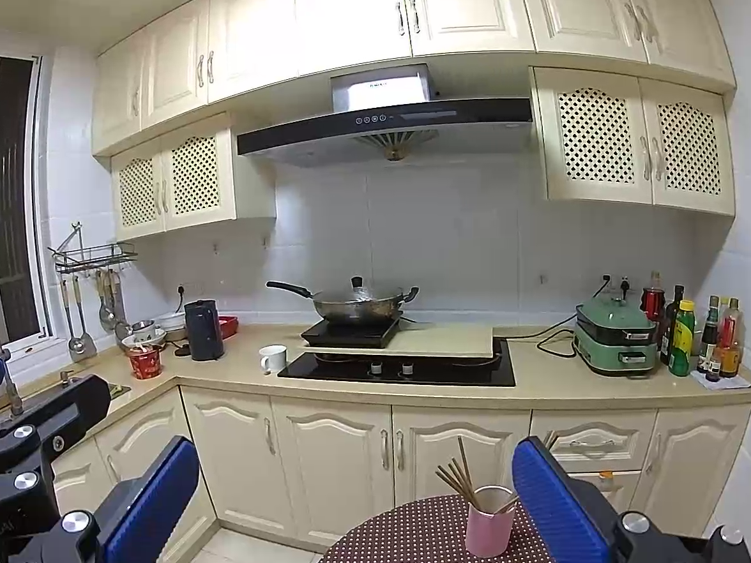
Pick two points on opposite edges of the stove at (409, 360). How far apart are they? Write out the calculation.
Real span ≈ 75.1 cm
Endpoints: (296, 358), (511, 362)
Span in the image = √((511 − 296)² + (362 − 358)²) = 215 px
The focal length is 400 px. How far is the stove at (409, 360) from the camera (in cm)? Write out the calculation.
Distance = focal length × real span / span in the image = 400 × 75.1 / 215 = 139.7 cm
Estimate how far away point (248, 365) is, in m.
1.411
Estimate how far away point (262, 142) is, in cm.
108.9
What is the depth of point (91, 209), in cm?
146.7
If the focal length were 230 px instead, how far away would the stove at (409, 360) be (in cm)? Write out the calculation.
Distance = focal length × real span / span in the image = 230 × 75.1 / 215 = 80.3 cm
